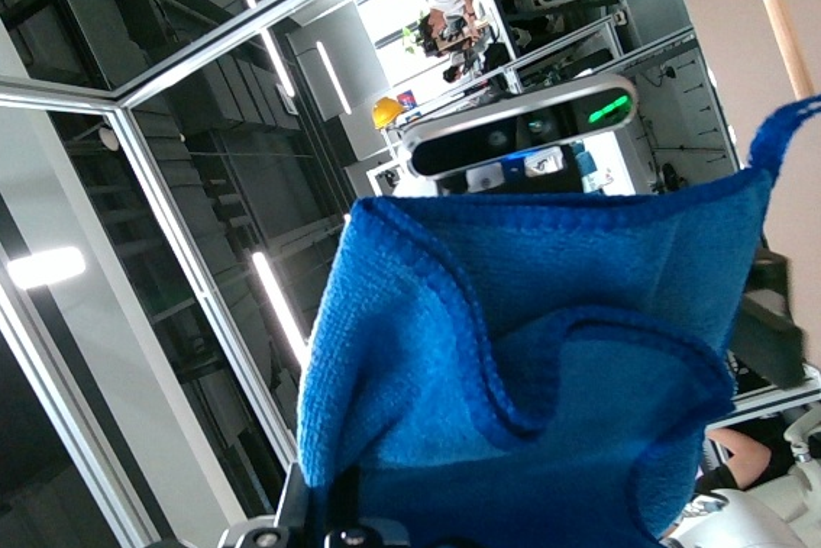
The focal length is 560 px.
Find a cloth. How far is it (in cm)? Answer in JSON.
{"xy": [546, 371], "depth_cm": 12.7}
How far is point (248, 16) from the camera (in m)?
1.07
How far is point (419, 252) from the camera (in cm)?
11.6
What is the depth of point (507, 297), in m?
0.13
